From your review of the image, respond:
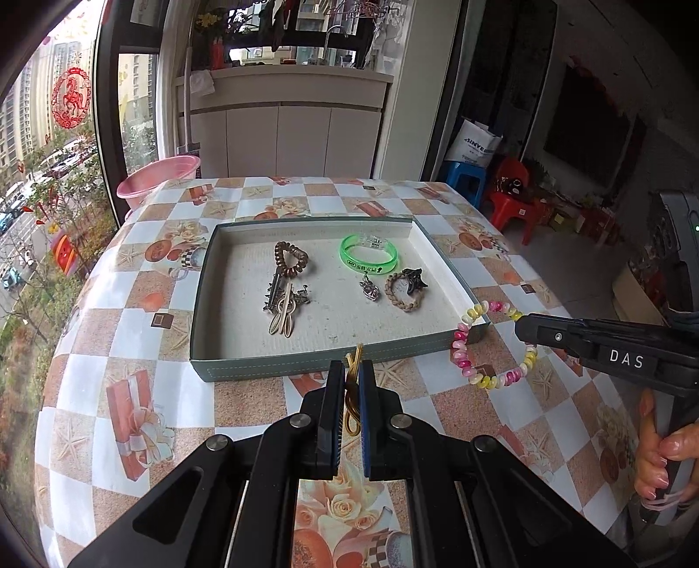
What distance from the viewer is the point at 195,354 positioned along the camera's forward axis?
19.3cm

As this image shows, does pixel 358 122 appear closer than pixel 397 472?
No

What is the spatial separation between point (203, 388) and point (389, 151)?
149.9 centimetres

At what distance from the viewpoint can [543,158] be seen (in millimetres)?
1976

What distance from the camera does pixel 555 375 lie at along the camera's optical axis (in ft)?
0.85

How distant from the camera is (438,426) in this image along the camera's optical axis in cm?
21.0

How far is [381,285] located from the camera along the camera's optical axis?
321 millimetres

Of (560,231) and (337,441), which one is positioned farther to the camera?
(560,231)

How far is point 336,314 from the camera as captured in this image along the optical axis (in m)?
0.28

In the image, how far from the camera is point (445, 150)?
1.39 metres

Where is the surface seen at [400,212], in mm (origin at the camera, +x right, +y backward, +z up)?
(90, -481, 162)

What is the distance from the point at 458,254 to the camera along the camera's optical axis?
0.41 metres

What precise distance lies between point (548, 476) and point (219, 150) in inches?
67.93

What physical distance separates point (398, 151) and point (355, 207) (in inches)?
44.96

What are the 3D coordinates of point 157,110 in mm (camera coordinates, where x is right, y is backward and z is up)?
(-1050, -884, 1011)

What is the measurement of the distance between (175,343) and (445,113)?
1616 millimetres

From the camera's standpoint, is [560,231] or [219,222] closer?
[219,222]
